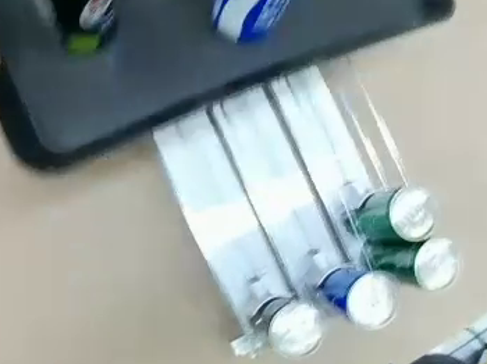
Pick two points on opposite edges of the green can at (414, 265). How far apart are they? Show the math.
Real size ~ 3.9 cm
Endpoints: (413, 245), (417, 287)
Size in the image = sqrt((417 - 413)**2 + (287 - 245)**2) = 42 px
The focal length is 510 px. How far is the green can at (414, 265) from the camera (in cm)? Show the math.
Distance = focal length * real size / size in the image = 510 * 3.9 / 42 = 47.4 cm
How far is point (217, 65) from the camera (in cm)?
50.9
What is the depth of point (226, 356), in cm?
56.7
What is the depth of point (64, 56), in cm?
48.7
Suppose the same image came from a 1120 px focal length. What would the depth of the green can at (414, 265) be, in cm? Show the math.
Distance = focal length * real size / size in the image = 1120 * 3.9 / 42 = 104.0 cm
